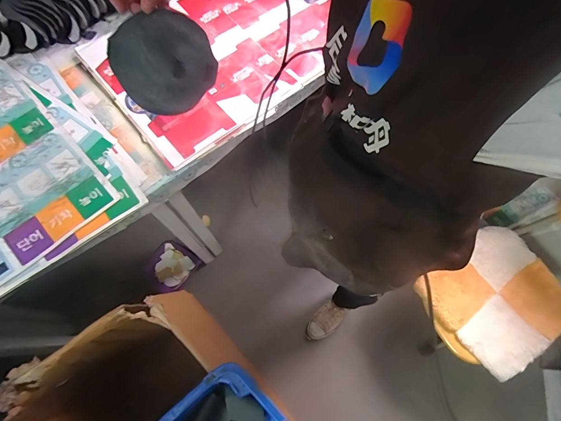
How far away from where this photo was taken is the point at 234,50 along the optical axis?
935 mm

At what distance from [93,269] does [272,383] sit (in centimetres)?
92.0

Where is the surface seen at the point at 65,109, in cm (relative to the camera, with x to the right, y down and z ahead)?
(-56.1, -26.4, 88.6)

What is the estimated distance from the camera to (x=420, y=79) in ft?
0.828

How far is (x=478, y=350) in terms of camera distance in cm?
92.8

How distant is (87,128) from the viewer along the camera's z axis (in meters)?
0.850

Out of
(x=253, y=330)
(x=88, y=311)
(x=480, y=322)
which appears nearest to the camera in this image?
(x=480, y=322)

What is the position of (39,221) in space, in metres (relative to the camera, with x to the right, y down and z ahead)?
(-0.524, 0.024, 0.739)

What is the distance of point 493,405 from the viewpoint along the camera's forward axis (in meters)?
1.258

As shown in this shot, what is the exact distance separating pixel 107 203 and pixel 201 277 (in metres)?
0.761

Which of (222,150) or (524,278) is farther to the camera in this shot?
(524,278)

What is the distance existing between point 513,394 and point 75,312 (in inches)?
74.64

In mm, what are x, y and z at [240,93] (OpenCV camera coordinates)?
(-103, -312, 877)

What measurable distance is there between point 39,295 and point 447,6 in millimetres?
1620

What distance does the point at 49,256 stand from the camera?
0.724m

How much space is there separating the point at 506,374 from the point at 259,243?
102.6 centimetres

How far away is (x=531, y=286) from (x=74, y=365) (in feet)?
4.476

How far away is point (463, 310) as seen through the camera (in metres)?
0.970

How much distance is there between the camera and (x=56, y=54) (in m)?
0.993

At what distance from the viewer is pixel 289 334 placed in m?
1.412

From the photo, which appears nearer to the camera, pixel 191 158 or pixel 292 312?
pixel 191 158

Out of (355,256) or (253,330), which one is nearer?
(355,256)

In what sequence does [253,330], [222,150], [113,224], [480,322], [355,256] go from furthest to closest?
[253,330], [480,322], [222,150], [113,224], [355,256]
